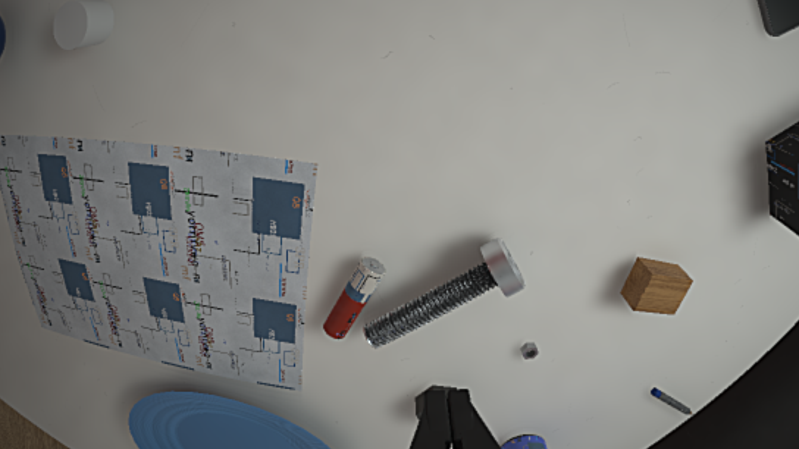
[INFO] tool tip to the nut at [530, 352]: 20.3 cm
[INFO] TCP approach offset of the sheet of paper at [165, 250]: 14.0 cm
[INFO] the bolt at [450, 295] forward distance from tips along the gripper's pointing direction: 11.5 cm
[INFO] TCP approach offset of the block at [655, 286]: 11.3 cm
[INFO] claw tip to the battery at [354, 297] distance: 13.7 cm
